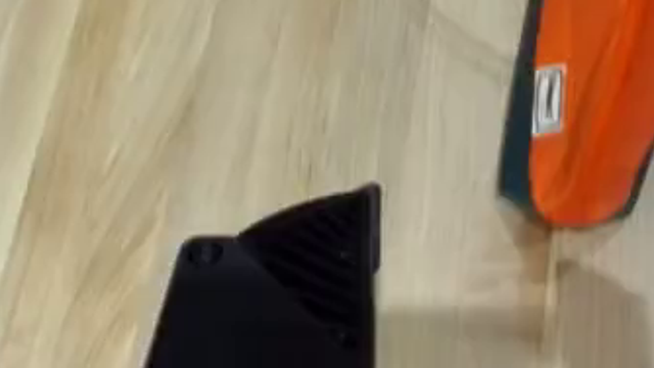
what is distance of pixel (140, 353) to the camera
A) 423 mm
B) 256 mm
A
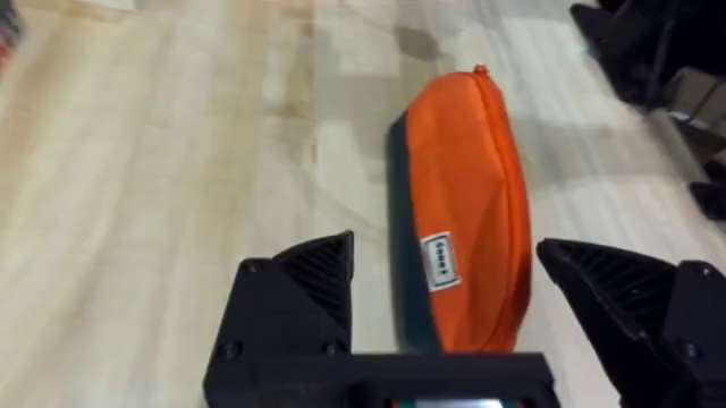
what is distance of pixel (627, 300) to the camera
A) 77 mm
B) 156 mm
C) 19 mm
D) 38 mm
B
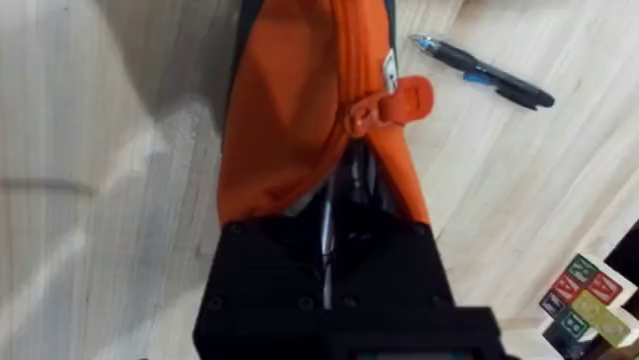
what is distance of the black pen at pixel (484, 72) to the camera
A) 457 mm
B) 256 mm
B
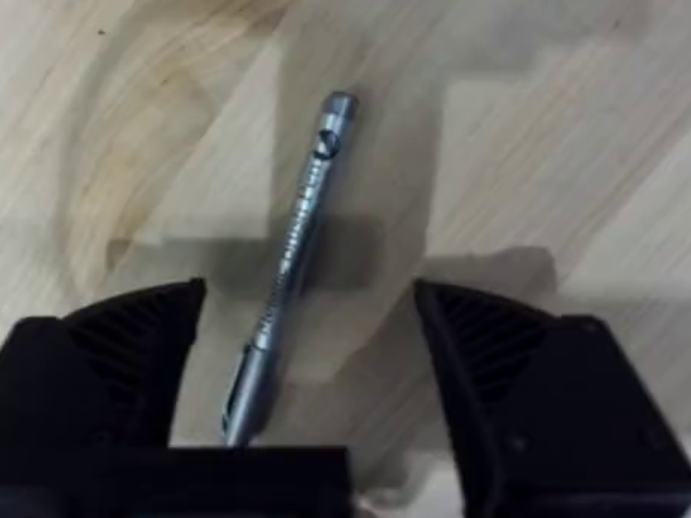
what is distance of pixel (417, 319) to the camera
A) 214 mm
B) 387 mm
A
